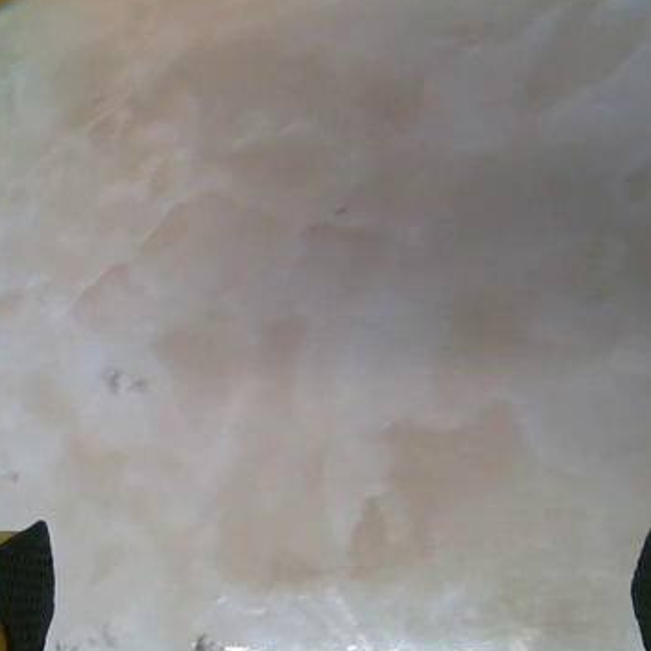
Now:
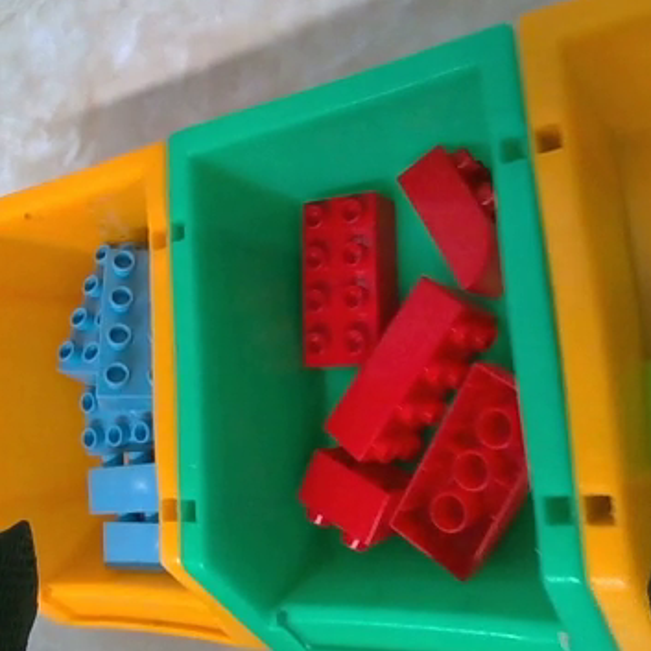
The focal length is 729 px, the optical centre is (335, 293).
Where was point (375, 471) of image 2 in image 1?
out of view
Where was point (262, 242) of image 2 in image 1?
out of view
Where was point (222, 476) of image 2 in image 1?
out of view
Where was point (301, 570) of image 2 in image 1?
out of view
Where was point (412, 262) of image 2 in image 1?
out of view
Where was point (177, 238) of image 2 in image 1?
out of view
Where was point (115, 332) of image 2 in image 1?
out of view
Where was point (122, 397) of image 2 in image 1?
out of view
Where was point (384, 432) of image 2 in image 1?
out of view
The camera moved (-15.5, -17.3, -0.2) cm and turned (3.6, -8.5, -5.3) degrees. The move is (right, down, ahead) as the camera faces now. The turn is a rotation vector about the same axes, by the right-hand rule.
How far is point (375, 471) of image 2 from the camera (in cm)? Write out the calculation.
In image 1: out of view, so can't triangulate
Depth ≈ 24.9 cm
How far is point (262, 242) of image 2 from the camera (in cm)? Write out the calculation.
In image 1: out of view, so can't triangulate
Depth ≈ 26.9 cm
